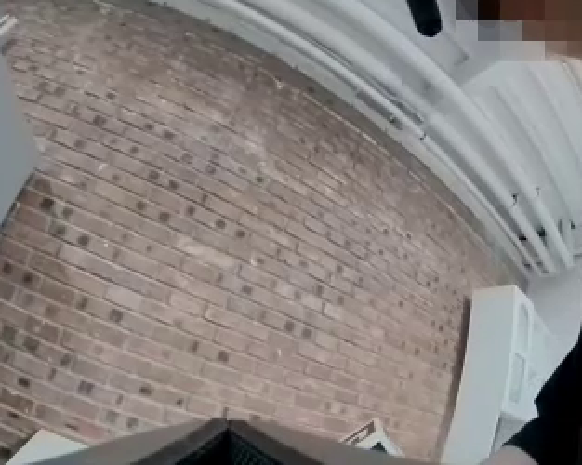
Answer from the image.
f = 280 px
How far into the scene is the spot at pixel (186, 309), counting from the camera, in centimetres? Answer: The spot at pixel (186, 309) sits about 80cm away.
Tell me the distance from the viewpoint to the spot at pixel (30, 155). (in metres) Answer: Estimated at 0.57m.
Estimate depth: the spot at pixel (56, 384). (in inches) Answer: Close to 21in.
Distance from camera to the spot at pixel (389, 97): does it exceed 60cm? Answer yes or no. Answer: yes
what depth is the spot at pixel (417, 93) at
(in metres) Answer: Somewhere near 1.43m.
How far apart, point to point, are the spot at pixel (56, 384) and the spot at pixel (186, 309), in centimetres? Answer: Somewhere around 46cm.
